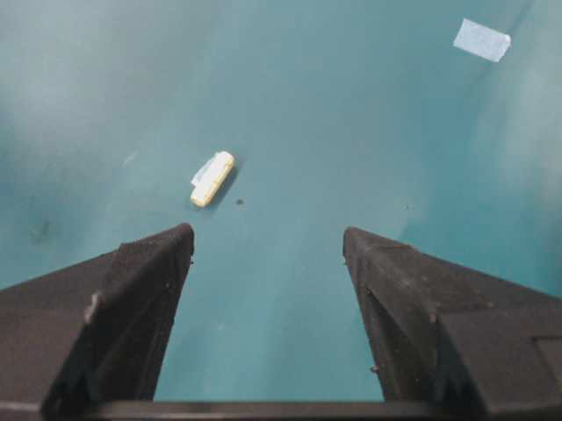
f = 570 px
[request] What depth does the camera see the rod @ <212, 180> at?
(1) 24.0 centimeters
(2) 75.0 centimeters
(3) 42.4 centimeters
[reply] 1
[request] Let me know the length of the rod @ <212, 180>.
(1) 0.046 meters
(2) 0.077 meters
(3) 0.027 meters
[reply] 3
